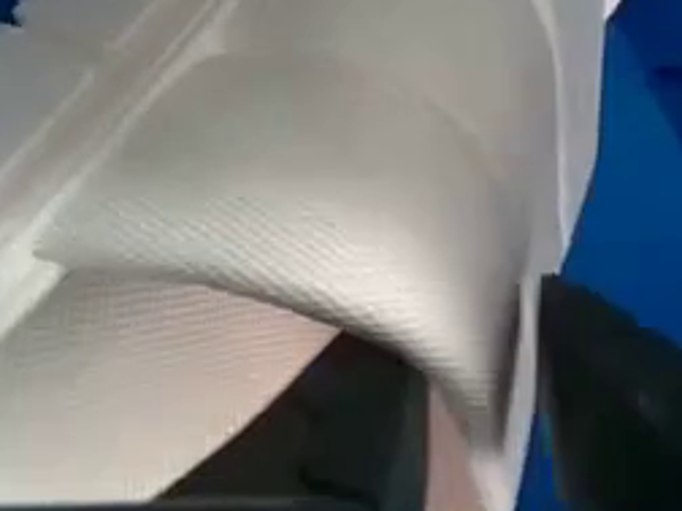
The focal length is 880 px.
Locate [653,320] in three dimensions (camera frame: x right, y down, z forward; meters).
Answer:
(0.083, 0.017, 0.231)

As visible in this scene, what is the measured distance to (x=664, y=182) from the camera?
222mm

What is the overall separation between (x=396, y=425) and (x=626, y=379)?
0.87 inches

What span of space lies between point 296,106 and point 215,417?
64 millimetres

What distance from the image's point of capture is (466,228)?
0.309 feet

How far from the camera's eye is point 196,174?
0.296ft

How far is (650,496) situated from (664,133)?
164 mm

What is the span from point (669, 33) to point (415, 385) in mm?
141

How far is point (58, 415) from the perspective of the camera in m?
0.136

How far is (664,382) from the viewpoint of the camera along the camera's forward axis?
0.076 m

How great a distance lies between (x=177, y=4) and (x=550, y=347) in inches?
2.26

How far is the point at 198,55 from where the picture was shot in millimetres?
101

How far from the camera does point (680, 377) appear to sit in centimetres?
7.7

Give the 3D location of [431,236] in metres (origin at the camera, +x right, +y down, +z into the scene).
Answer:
(0.009, -0.002, 0.090)

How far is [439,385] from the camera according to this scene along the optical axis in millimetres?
91

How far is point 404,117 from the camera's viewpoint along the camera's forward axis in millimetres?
96

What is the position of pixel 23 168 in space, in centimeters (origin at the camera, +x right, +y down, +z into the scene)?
(-3.3, -0.9, 9.5)
